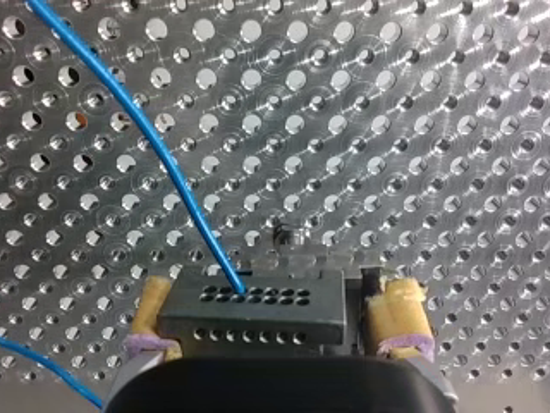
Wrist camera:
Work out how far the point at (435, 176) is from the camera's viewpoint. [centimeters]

26 cm

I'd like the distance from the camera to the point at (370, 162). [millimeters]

252 mm

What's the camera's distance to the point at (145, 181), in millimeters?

253 mm

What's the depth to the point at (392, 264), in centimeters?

28 cm

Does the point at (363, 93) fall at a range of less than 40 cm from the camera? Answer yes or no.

Yes

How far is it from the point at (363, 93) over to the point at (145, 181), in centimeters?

11 cm

